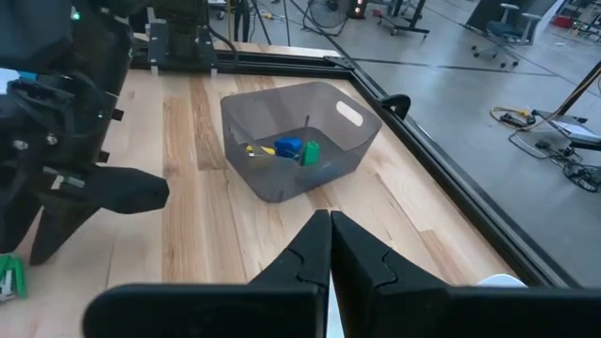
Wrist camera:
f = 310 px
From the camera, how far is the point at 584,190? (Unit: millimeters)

Around 2340 millimeters.

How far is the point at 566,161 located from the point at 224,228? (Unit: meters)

Straight line: 3.229 meters.

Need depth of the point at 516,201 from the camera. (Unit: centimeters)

That's 205.0 centimeters.

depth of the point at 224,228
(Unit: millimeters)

Roughly 341 millimeters from the viewpoint.

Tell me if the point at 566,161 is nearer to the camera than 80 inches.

Nope

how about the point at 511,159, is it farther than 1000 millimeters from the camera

Yep

